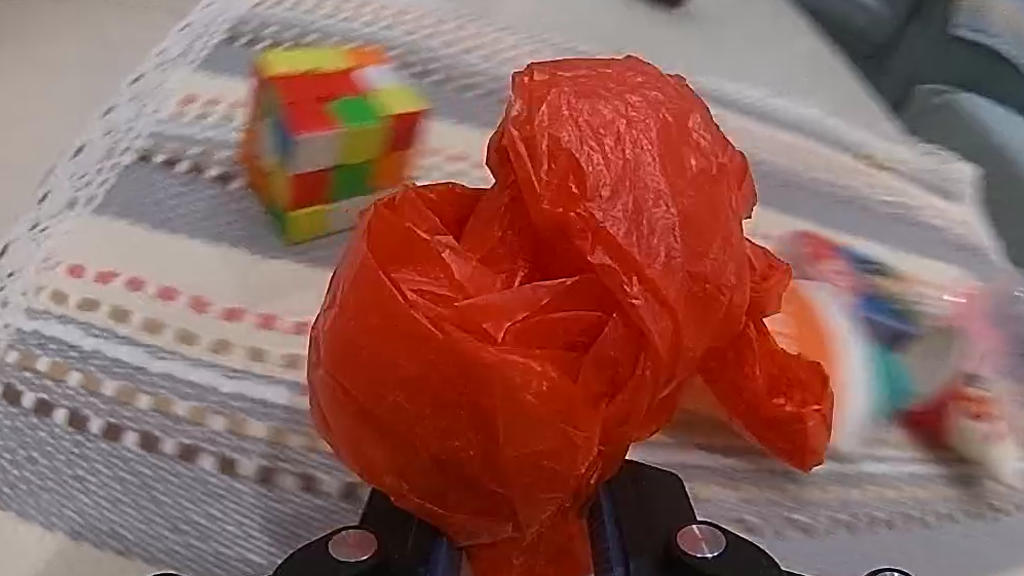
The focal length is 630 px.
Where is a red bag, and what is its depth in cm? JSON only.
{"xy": [527, 327], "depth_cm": 8.1}
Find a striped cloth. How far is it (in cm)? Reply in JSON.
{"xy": [139, 433], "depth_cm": 15.9}
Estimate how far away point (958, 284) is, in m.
0.404
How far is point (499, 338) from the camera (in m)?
0.080
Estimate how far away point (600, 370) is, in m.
0.081
